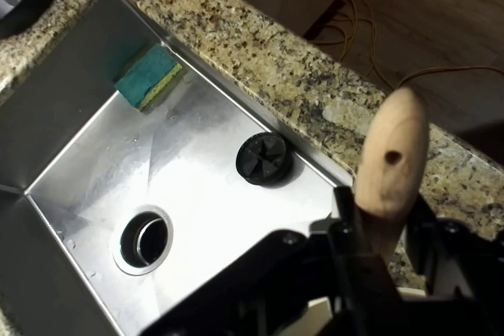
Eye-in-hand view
the sponge at column 149, row 74 long side ... 110mm
the steel sink at column 196, row 219 ↔ the sponge at column 149, row 74 distance ... 281mm
the steel sink at column 196, row 219 distance from lens ... 607mm
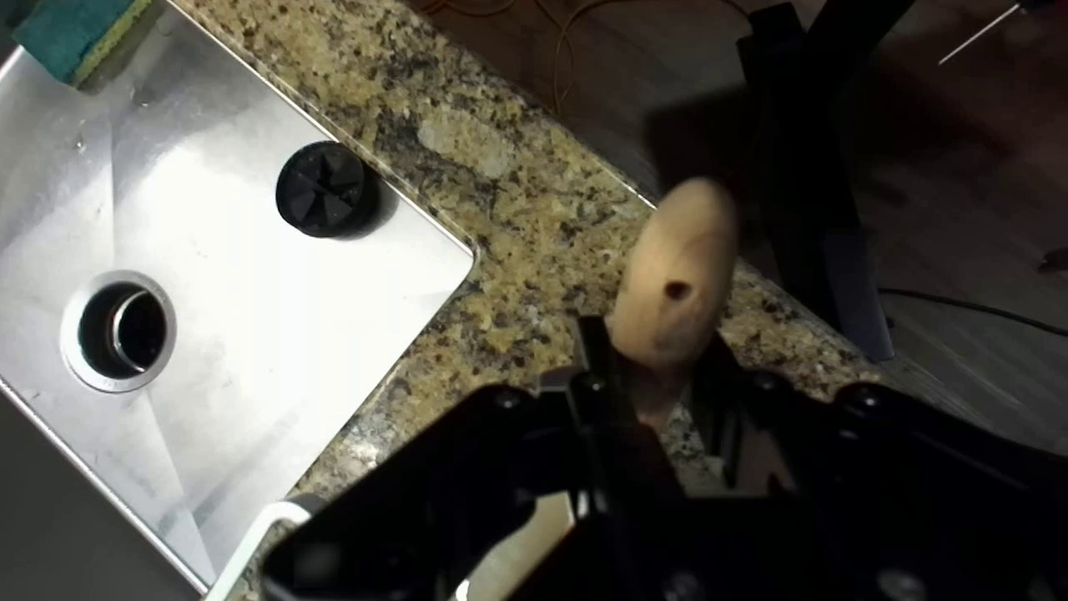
the black stopper at column 324, row 191 ↔ the sponge at column 79, row 38 distance ... 280mm
the steel sink at column 249, row 276 distance from lens ... 554mm
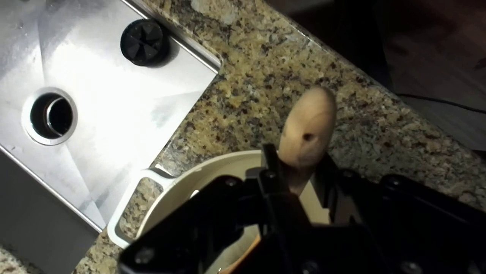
the steel sink at column 113, row 106 ↔ the black stopper at column 143, row 43 distance ... 136mm
the steel sink at column 113, row 106 distance from lens ... 535mm
